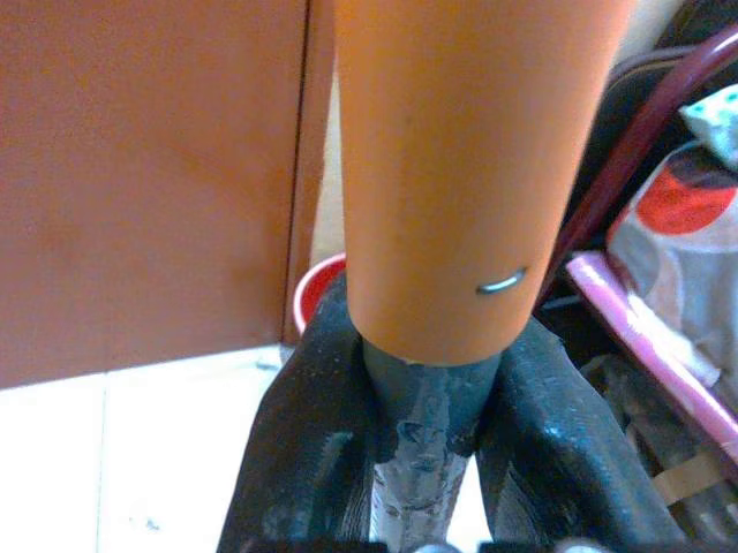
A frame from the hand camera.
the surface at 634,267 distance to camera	75.7 centimetres
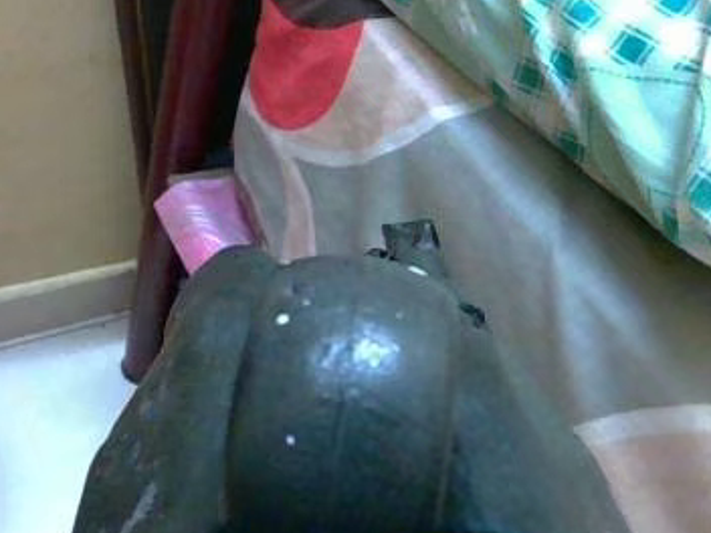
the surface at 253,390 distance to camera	6.1 centimetres
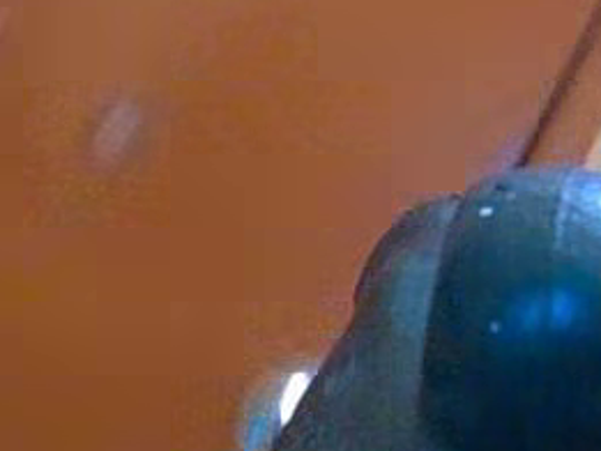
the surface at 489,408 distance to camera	5.8 centimetres
